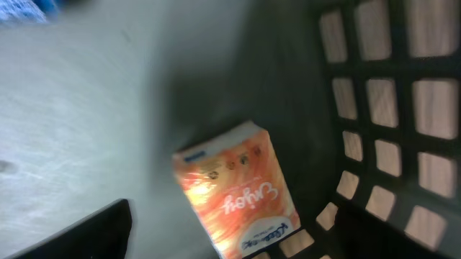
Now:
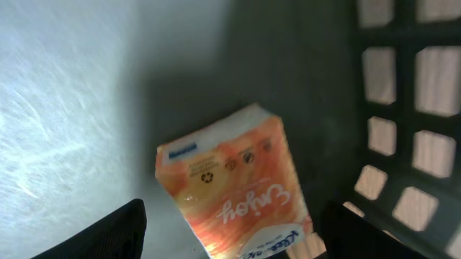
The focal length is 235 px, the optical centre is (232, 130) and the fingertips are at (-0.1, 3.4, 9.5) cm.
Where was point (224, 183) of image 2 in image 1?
[226, 180]
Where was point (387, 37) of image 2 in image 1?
[346, 70]
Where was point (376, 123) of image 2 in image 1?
[347, 135]
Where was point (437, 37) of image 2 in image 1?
[375, 71]
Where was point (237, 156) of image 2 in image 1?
[235, 159]
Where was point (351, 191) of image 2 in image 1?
[334, 193]
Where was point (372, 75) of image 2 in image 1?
[339, 98]
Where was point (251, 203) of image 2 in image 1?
[247, 197]
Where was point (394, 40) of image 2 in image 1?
[350, 72]
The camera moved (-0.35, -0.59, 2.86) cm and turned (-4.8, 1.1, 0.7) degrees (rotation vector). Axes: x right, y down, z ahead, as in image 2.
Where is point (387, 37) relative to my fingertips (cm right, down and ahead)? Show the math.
In image 1: (346, 70)
Lens distortion: small
With the camera's turn undone = (346, 70) rotated by (4.8, -1.1, -0.7) degrees = (342, 48)
Shift in x = 342 - 387 = -45 px
Pixels from centre = 342 - 232 = 110 px
Depth = (focal length * move right - pixels from centre * move ahead) / shift = (235 * (-0.35) - 110 * 2.86) / (-45) = (-82.25 - 314.6) / (-45) = -396.85 / (-45) = 8.8 cm
Right of the camera = (x - centre x) * depth / focal length = (387 - 232) * 8.8 / 235 = 5.8 cm
Down from the camera = (y - centre y) * depth / focal length = (37 - 130) * 8.8 / 235 = -3.5 cm
Offset = (right, down, depth) - fingertips = (5.8, -3.5, 8.8) - (-0.1, 3.4, 9.5) = (5.9, -6.9, -0.7) cm
If I closed now, would that point be between the fingertips? no
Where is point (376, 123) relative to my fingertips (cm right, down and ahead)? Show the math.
In image 1: (347, 135)
Lens distortion: small
With the camera's turn undone = (347, 135) rotated by (4.8, -1.1, -0.7) degrees = (342, 114)
Shift in x = 342 - 376 = -34 px
Pixels from centre = 342 - 232 = 110 px
Depth = (focal length * move right - pixels from centre * move ahead) / shift = (235 * (-0.35) - 110 * 2.86) / (-34) = (-82.25 - 314.6) / (-34) = -396.85 / (-34) = 11.7 cm
Right of the camera = (x - centre x) * depth / focal length = (376 - 232) * 11.7 / 235 = 7.2 cm
Down from the camera = (y - centre y) * depth / focal length = (123 - 130) * 11.7 / 235 = -0.3 cm
Offset = (right, down, depth) - fingertips = (7.2, -0.3, 11.7) - (-0.1, 3.4, 9.5) = (7.3, -3.7, 2.2) cm
If I closed now, would that point be between the fingertips? no
